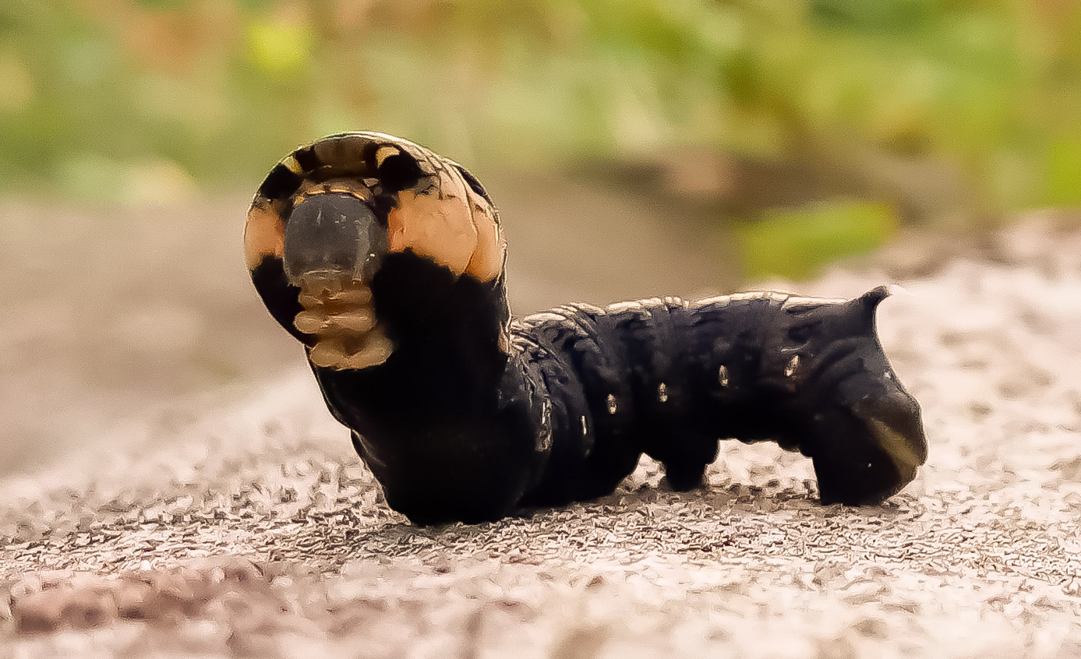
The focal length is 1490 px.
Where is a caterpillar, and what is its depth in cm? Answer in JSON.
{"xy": [552, 370], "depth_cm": 10.7}
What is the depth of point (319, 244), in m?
0.089
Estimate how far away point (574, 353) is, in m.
0.111
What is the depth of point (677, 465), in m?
0.114
